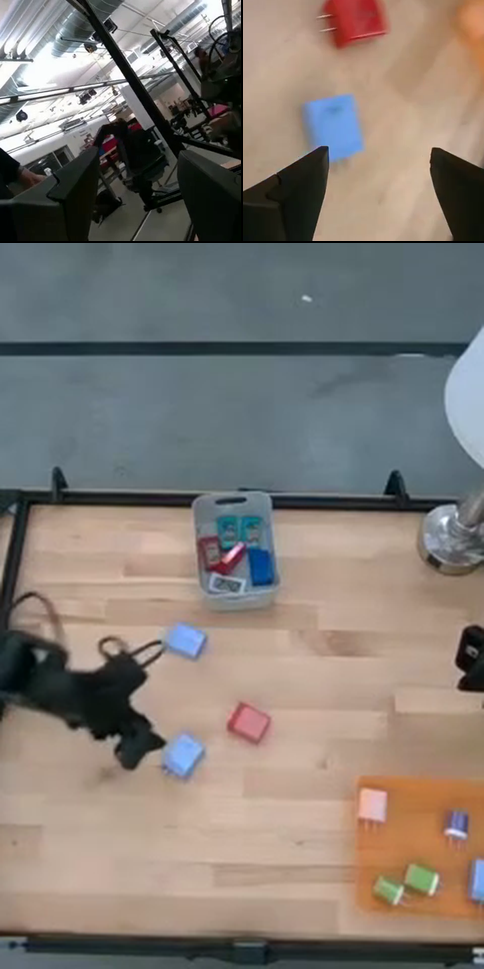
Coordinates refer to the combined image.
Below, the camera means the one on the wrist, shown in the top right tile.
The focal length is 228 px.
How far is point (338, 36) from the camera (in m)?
0.237
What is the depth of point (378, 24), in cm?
25.1
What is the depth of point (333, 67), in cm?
24.8
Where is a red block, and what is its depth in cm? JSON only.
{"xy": [355, 17], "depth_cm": 23.4}
